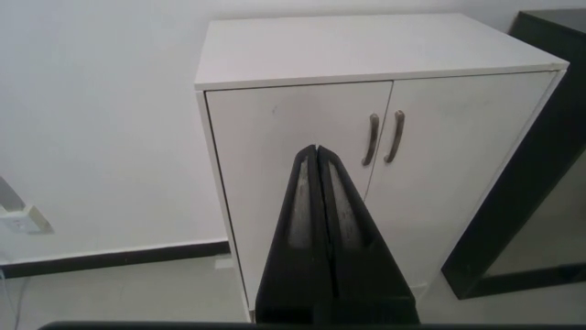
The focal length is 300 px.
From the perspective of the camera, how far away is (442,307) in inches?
34.19

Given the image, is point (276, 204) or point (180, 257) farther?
point (180, 257)

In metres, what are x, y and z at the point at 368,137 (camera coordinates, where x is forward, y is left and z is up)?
(0.413, -0.106, 0.045)

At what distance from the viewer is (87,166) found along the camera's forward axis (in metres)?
0.68

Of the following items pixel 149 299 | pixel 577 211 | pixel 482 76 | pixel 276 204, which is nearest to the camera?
pixel 482 76

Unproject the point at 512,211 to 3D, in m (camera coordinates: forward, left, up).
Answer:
(0.637, -0.474, -0.090)

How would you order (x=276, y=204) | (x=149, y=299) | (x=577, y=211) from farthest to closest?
(x=149, y=299)
(x=577, y=211)
(x=276, y=204)

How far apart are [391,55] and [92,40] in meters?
0.50

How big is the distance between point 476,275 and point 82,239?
1.07m

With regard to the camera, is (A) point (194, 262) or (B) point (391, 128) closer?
(B) point (391, 128)

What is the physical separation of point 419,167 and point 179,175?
0.54 m

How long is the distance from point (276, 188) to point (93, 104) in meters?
0.42

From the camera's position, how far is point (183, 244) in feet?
2.96

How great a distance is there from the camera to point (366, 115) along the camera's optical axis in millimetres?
388

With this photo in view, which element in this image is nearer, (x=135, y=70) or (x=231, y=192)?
(x=231, y=192)

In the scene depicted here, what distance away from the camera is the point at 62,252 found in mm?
855

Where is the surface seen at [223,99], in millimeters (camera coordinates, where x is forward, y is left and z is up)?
(339, 76, 79)

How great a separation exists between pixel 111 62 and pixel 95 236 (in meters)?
0.52

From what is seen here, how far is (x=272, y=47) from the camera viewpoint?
0.41m

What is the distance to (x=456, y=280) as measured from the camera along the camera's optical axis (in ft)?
2.79

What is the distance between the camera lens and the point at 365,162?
0.44 meters

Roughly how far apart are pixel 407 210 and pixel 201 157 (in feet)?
1.51

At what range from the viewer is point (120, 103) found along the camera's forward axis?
0.60 m
